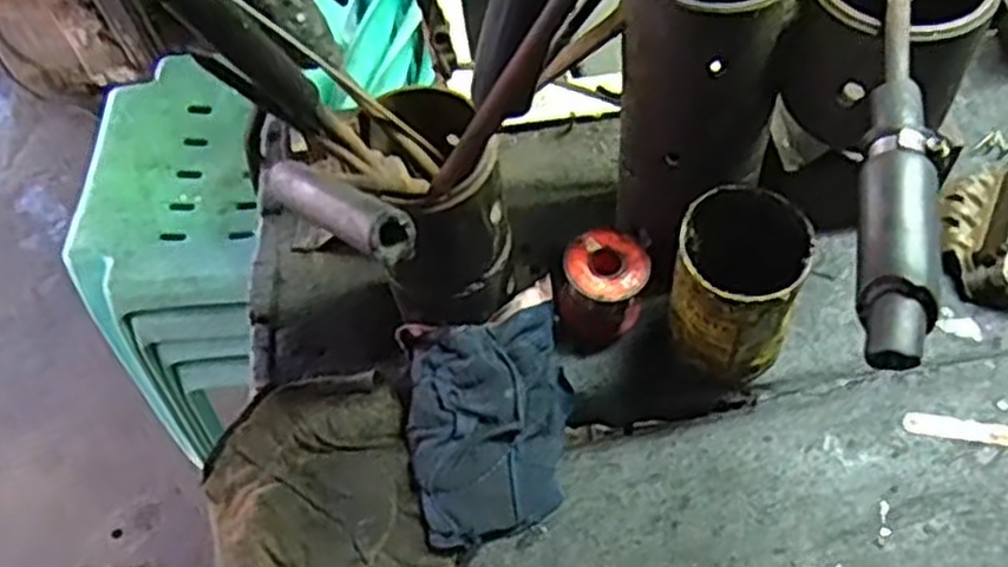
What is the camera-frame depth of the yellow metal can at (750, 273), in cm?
52.7
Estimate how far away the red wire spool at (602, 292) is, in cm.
56.7
